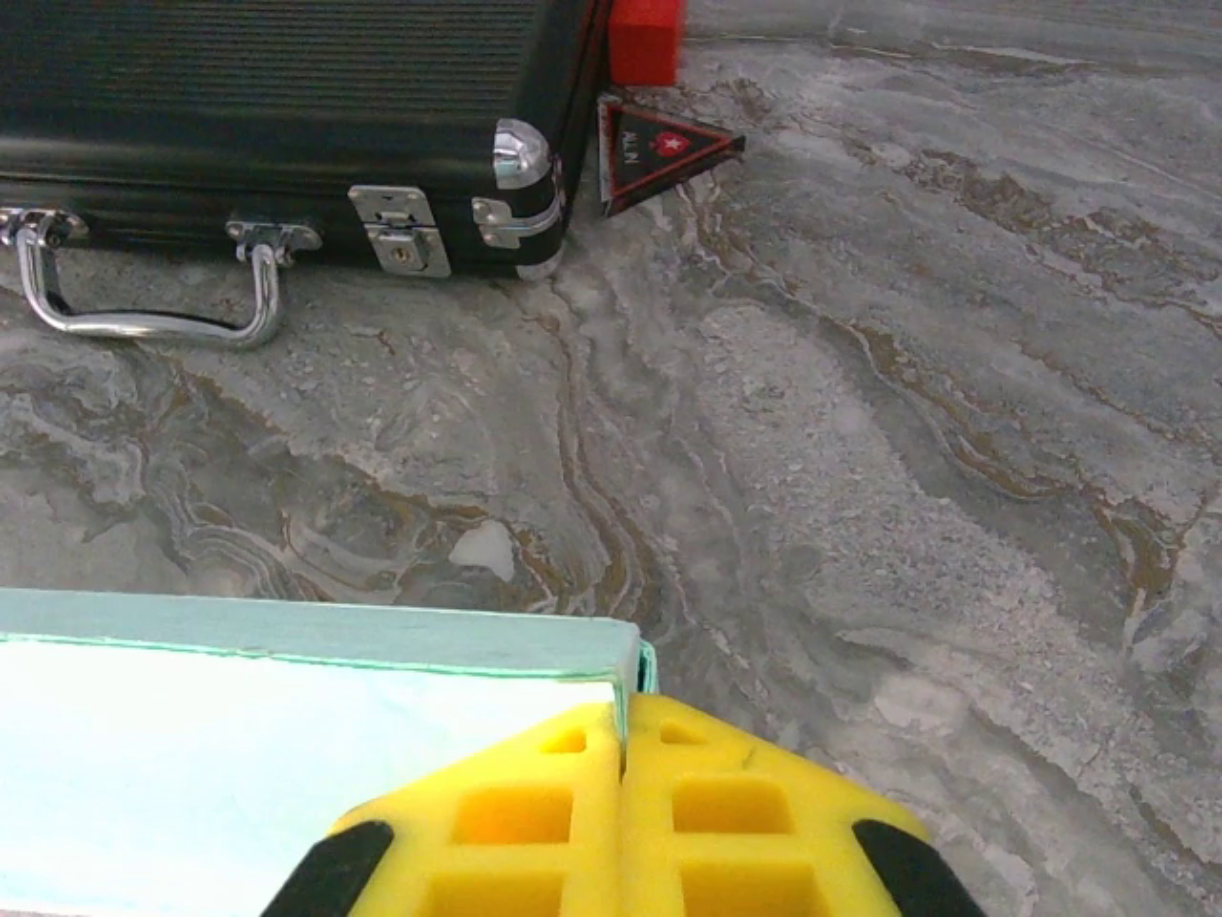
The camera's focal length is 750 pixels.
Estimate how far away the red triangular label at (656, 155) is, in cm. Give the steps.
Physical size ≈ 5.7 cm
Edge pixels: (600, 155), (736, 155)
Size in the image = 736 − 600 = 136 px
Distance = focal length × physical size / size in the image = 750 × 5.7 / 136 = 31.4 cm
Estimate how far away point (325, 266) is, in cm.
29.8
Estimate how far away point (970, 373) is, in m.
0.257
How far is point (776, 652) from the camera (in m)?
0.214
